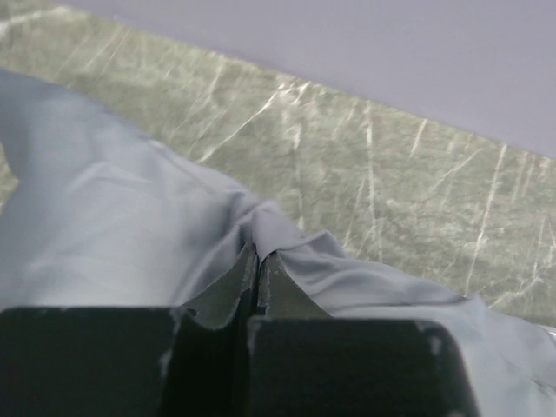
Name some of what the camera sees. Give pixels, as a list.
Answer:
- grey pillowcase (130, 225)

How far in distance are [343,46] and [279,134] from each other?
0.114m

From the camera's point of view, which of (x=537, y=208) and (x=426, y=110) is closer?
(x=426, y=110)

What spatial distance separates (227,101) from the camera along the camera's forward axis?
0.379 m

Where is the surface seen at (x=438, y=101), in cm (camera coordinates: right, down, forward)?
(20.3, -13.7, 42.3)

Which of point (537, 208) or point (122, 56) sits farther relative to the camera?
point (537, 208)

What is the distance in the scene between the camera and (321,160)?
40.9 centimetres

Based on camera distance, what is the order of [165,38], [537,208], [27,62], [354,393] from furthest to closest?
[537,208] > [165,38] > [27,62] > [354,393]

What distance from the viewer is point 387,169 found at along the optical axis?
1.438ft

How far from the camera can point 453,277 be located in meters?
0.456

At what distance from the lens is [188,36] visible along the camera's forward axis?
365mm

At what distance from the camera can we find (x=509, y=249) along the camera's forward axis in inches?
19.42

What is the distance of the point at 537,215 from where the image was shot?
1.701 feet

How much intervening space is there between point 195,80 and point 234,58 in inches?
2.15

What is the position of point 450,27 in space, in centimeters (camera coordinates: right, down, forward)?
(15.5, -16.4, 30.0)

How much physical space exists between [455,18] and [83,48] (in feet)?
1.154

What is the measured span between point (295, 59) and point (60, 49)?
0.240 m

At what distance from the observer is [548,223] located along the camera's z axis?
52.4cm
